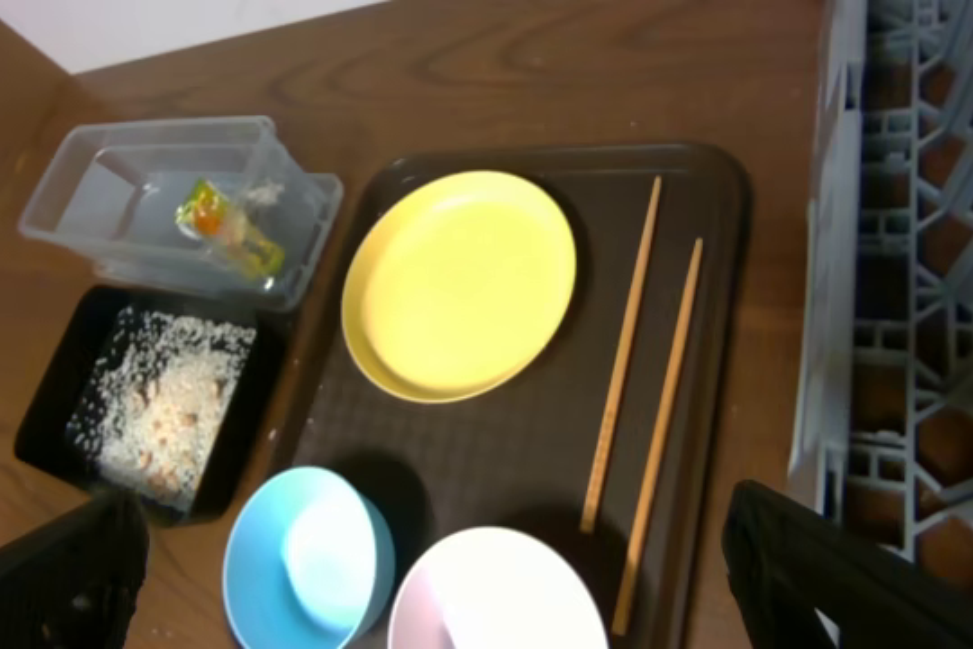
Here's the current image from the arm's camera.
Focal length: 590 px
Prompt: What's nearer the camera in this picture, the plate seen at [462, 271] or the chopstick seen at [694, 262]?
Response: The chopstick is the nearer one.

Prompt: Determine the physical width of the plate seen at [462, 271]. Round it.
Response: Somewhere near 18 centimetres.

